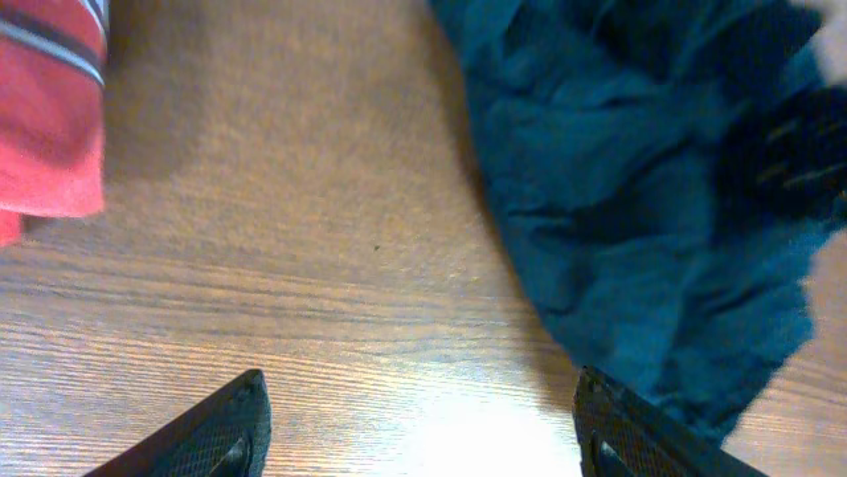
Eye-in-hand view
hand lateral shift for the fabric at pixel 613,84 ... Right 9.2 centimetres
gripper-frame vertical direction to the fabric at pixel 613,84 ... Up
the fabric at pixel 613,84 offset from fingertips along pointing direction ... 14.8 centimetres
